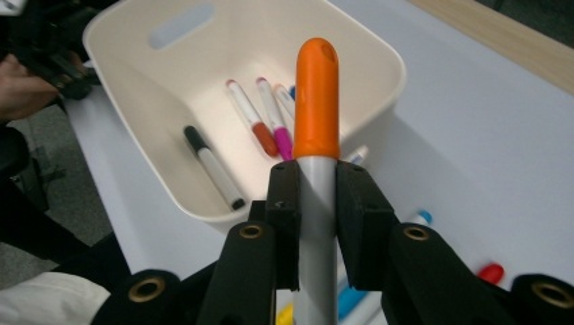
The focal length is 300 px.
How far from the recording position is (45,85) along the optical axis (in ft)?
1.183

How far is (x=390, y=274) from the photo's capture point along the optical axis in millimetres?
67

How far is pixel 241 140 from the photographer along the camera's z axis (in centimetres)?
35.9

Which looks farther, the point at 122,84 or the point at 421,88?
the point at 421,88

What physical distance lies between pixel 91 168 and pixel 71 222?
3.183 feet

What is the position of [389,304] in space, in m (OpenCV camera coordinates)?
(0.024, 0.033, 0.069)

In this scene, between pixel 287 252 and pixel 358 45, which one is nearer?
pixel 287 252

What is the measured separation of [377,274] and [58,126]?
5.661 feet

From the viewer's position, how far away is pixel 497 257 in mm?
266

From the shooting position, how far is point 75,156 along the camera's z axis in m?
1.282

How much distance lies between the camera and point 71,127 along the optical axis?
136.7 cm

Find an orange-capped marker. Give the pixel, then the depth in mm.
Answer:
(316, 102), 107 mm

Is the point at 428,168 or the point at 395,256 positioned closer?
the point at 395,256

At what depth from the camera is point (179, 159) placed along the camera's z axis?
31.5 centimetres

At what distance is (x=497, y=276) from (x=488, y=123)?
16.6 centimetres

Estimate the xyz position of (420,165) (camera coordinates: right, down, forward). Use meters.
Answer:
(0.144, 0.004, 0.317)

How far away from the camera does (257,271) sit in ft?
0.186

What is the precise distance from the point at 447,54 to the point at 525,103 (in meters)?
0.107
